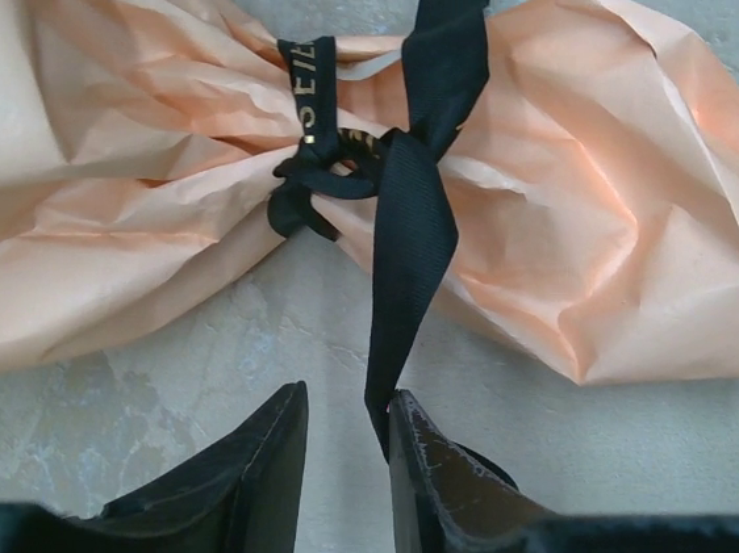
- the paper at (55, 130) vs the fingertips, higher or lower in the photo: higher
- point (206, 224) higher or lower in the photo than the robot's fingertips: higher
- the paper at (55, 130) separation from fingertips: 96 millimeters
